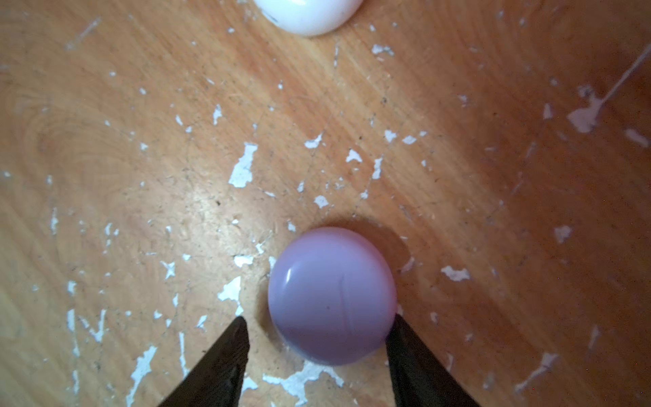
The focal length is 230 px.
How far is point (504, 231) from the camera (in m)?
0.095
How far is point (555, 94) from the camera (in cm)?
9.0
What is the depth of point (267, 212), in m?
0.103
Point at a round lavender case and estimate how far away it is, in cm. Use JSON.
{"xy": [333, 303], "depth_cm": 8.2}
